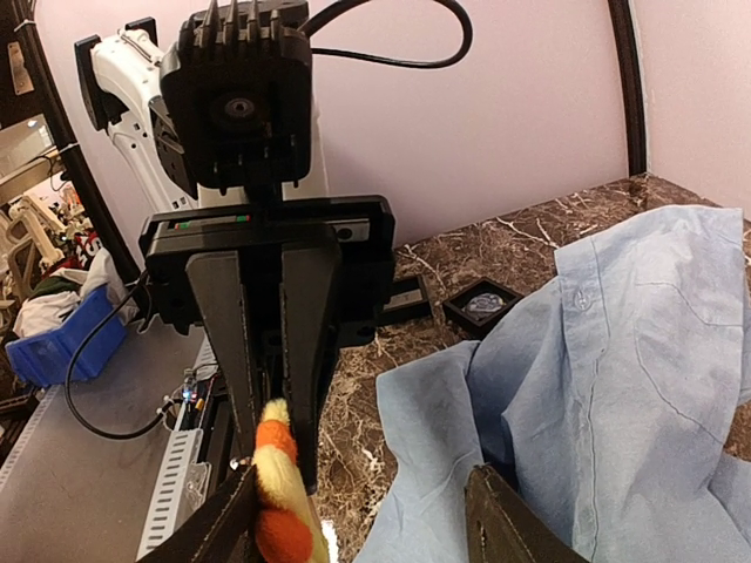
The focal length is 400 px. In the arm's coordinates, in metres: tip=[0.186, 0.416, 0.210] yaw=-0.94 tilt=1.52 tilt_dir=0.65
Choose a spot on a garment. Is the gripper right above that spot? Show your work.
Garment: at (608, 384)
Going straight down, the gripper lands: below the picture
Gap right in the picture ≈ 0.107 m
Gap up in the picture ≈ 0.069 m
Picture right, in the arm's axes = (cos(yaw), sin(yaw)) = (cos(-0.94), sin(-0.94)) = (0.590, -0.808)
Picture up, in the arm's axes = (-sin(yaw), cos(yaw)) = (0.808, 0.590)
Move = gap right × picture right + gap up × picture up = 0.107 × (0.590, -0.808) + 0.069 × (0.808, 0.590) = (0.119, -0.046) m
New position = tip + move = (0.186, 0.416) + (0.119, -0.046) = (0.305, 0.370) m
Distance to move = √(0.119² + (-0.046)²) = 0.128 m
Lined up (within 0.02 m)? 0.128 ≥ 0.02, so no
